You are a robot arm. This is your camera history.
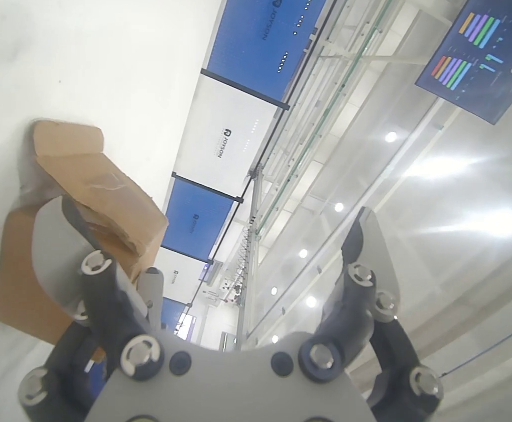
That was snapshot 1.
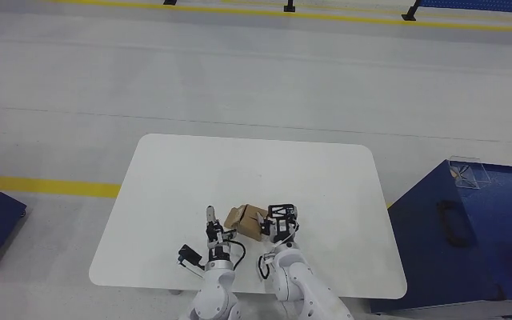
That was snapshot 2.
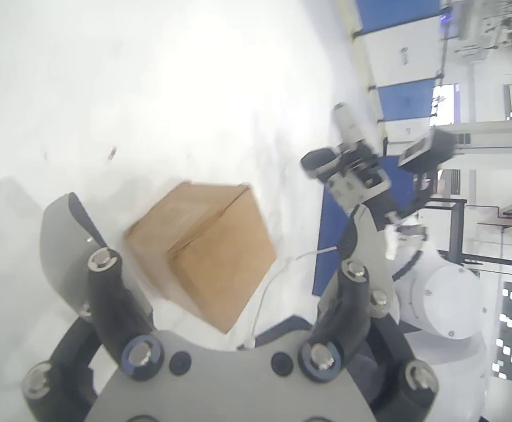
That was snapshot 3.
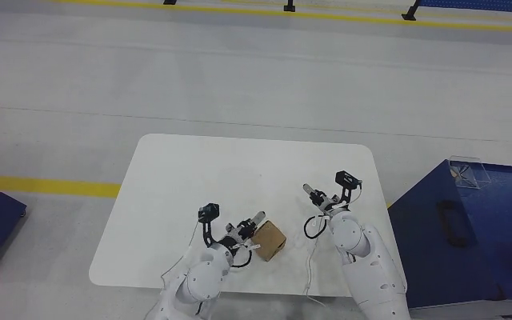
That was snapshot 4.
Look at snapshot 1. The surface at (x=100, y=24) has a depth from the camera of 0.14 meters.
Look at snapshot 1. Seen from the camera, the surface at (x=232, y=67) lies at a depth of 2.64 meters.
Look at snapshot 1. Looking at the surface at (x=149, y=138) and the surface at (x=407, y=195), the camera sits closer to the surface at (x=149, y=138).
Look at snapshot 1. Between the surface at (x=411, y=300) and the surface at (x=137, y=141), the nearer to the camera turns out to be the surface at (x=137, y=141).
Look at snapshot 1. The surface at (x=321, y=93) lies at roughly 5.44 meters from the camera.
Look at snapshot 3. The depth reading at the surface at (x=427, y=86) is 4.07 meters.
